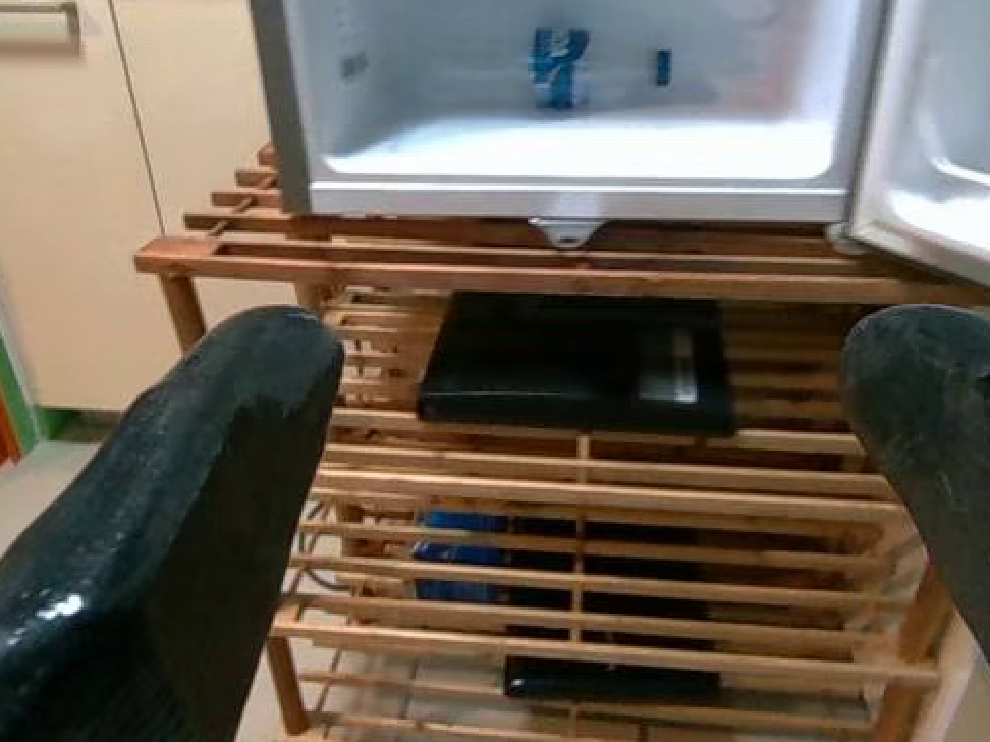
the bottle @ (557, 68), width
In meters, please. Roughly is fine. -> roughly 0.04 meters
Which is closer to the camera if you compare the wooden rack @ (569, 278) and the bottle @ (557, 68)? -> the wooden rack
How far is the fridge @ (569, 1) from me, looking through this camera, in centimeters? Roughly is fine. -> roughly 70 centimeters
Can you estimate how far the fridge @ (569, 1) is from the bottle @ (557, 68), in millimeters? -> roughly 65 millimeters
